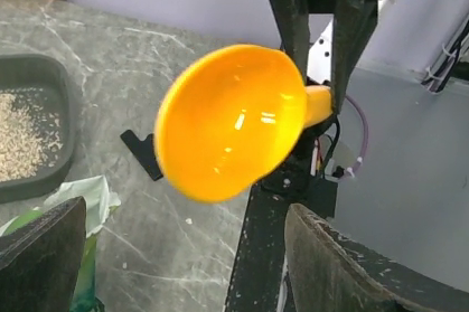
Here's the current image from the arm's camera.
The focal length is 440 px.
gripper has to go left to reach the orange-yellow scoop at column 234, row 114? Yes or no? No
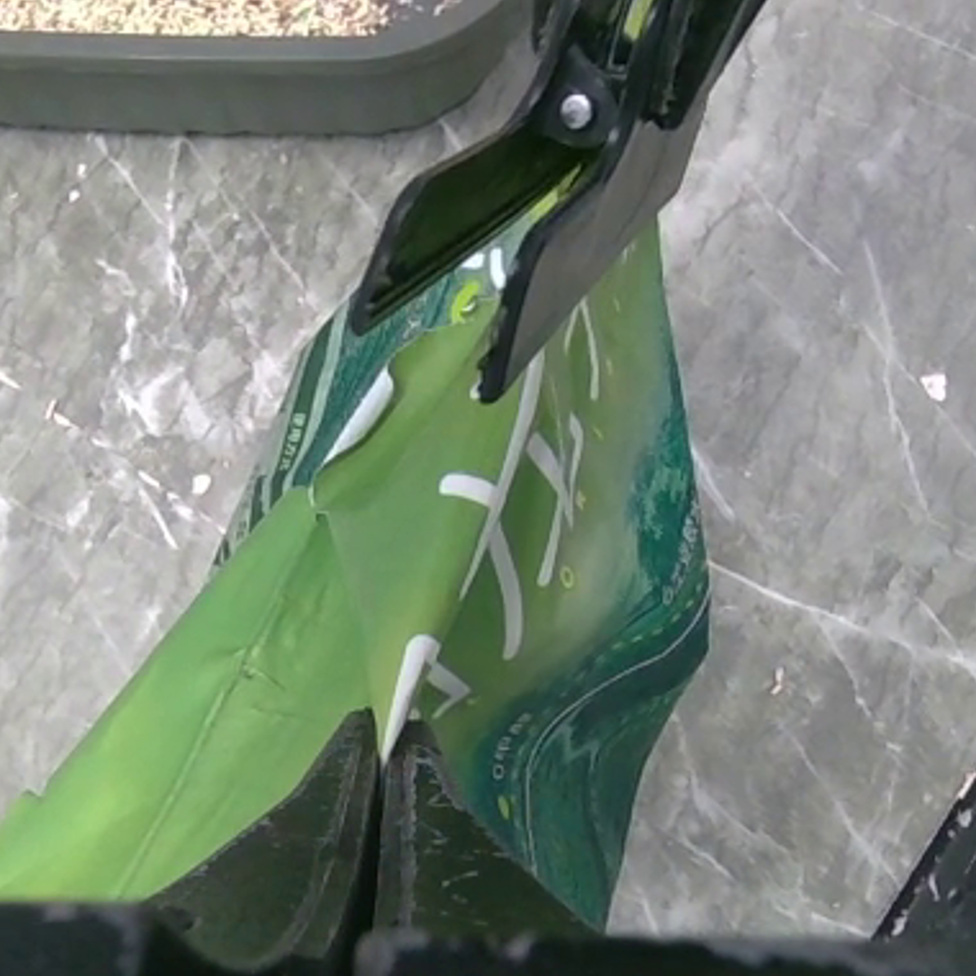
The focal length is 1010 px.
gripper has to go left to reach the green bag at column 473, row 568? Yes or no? No
